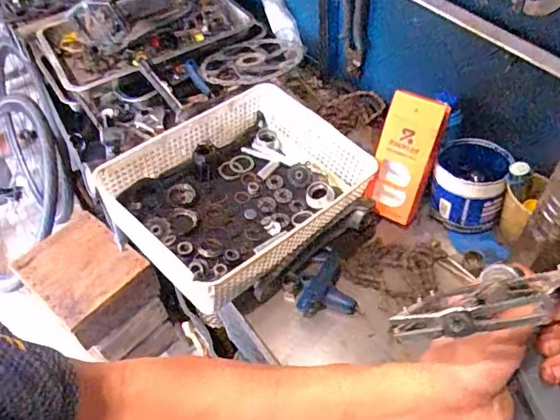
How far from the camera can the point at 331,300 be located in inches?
25.30

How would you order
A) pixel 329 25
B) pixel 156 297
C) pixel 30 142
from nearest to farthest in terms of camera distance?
pixel 329 25 → pixel 156 297 → pixel 30 142

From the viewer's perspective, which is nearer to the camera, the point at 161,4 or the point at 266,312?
the point at 266,312

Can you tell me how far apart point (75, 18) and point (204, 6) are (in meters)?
0.26

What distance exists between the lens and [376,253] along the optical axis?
0.70 meters

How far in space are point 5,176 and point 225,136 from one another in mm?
1456

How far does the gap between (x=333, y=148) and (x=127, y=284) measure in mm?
740

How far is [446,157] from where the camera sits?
2.320 feet

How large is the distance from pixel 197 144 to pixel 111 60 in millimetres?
378

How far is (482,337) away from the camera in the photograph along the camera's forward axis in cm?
32.8

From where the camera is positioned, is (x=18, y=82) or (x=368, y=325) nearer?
(x=368, y=325)

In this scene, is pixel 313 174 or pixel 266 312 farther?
pixel 313 174

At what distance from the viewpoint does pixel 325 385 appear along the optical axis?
0.35 metres

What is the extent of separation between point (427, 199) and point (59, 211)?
4.950ft

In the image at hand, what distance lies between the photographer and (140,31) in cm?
94.8

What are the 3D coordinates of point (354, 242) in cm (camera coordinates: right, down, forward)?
(10.7, 4.7, 69.6)

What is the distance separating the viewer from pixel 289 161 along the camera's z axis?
0.78m

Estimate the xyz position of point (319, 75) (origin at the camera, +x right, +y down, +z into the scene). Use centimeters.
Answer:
(7.8, -26.2, 94.5)

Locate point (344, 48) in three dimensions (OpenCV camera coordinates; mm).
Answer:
(116, -294, 880)

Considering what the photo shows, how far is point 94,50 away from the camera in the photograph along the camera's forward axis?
3.321ft

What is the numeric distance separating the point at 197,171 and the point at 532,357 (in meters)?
0.53

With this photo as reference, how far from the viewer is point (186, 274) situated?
55.9 cm

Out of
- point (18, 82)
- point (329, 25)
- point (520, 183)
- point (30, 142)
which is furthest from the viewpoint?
point (18, 82)
